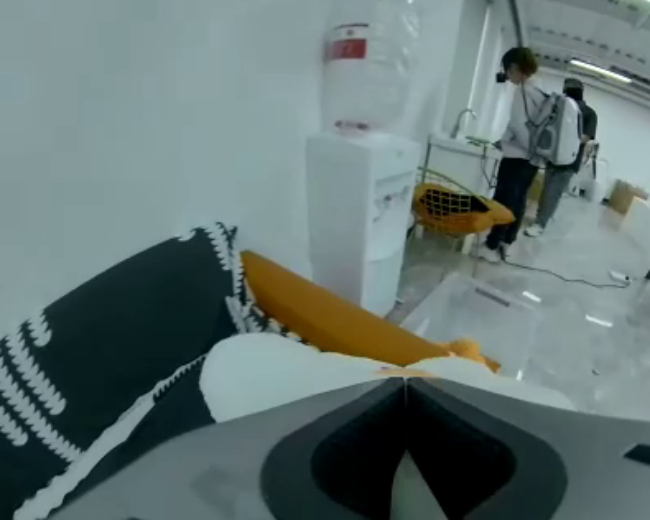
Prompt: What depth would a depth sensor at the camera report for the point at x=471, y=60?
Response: That's 190.1 centimeters.

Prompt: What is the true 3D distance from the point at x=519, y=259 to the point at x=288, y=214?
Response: Looks like 180.8 centimeters.

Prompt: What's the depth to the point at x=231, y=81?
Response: The camera is 55.0 centimeters from the point at x=231, y=81.

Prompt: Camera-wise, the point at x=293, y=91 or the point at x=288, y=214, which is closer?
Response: the point at x=293, y=91

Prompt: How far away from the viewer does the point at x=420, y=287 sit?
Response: The depth is 138.6 centimeters.

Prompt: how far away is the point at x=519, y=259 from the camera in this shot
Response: It's 158.7 centimeters away.

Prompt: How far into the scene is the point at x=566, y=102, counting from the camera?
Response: I'd say 79.8 centimeters.

